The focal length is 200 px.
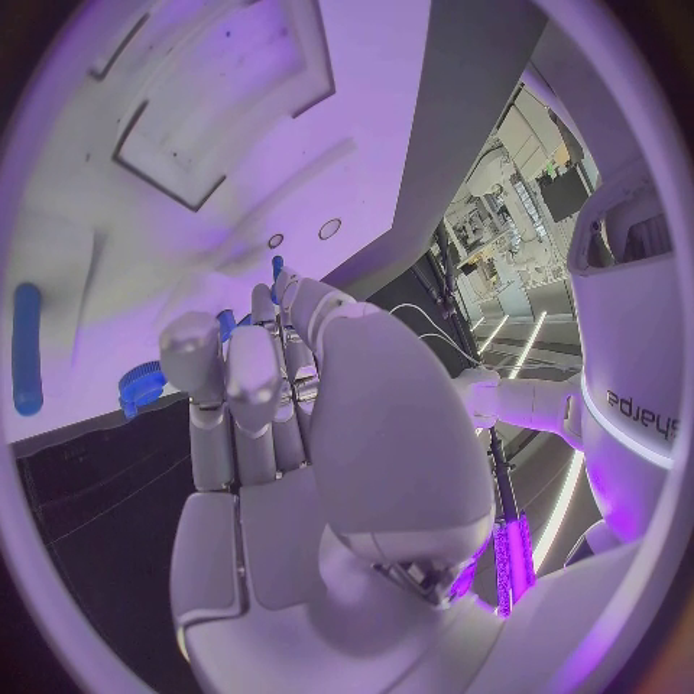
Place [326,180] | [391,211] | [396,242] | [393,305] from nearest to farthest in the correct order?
[326,180], [391,211], [396,242], [393,305]

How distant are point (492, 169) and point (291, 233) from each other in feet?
8.797

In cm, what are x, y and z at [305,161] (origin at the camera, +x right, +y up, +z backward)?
(-1.9, 8.3, -8.9)

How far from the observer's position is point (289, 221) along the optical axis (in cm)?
12.6

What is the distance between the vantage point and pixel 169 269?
0.282 feet

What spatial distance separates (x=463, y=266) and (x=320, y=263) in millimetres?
3295

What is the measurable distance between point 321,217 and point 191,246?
0.098 m

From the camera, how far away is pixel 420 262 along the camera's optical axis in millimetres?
678

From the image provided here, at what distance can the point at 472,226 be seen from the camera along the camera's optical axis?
258.9cm

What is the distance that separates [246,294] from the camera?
16.8 centimetres

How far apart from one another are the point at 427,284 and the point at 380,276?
0.276 metres

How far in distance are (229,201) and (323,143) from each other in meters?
0.057

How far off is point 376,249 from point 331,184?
0.642 feet

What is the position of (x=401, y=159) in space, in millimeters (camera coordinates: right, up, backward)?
(52, 129, -134)

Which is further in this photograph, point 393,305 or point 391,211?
point 393,305

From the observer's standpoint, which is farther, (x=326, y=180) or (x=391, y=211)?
(x=391, y=211)

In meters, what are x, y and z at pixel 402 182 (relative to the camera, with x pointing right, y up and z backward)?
(0.064, 0.135, -0.169)

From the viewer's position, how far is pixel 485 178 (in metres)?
1.625

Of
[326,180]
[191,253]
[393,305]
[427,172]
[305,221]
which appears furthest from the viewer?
[393,305]

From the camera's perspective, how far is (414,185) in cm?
18.4

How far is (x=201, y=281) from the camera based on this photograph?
11.4 centimetres

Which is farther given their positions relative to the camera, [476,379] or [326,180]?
[476,379]

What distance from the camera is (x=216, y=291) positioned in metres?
0.135
